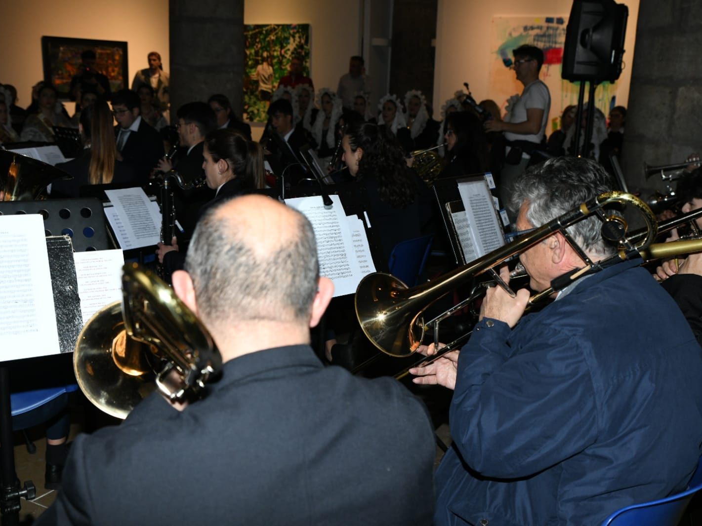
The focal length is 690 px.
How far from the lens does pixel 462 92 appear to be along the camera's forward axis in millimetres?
9544

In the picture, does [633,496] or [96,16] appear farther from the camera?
[96,16]

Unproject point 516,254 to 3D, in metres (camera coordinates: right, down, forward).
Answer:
(0.44, -0.02, 1.85)

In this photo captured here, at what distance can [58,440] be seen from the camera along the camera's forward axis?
9.52 feet

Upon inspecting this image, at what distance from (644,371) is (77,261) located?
154 centimetres

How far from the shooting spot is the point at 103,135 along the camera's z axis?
4.23 metres

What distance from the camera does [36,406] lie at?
2.48 m

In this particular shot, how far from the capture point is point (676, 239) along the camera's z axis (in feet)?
9.70

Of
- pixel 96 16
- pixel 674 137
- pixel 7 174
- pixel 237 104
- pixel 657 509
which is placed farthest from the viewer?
pixel 96 16

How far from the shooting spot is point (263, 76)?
11.5m

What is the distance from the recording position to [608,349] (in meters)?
1.48

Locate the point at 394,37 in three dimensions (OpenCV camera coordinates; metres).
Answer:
(0.77, -3.96, 12.04)

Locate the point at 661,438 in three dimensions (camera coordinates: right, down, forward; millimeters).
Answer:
(681, 386, 1497)

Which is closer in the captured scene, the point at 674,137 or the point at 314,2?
the point at 674,137

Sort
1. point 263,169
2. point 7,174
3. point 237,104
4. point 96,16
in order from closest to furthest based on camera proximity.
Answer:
point 7,174 → point 263,169 → point 237,104 → point 96,16

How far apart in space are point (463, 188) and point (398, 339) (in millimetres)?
1254

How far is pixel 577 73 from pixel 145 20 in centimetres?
767

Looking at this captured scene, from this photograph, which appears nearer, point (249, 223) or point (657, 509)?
point (249, 223)

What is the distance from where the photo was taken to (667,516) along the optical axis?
4.82 ft

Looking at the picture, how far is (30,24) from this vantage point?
933 cm

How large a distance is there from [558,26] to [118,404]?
381 inches

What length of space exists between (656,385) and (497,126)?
15.5 feet

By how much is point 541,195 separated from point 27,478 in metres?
2.49
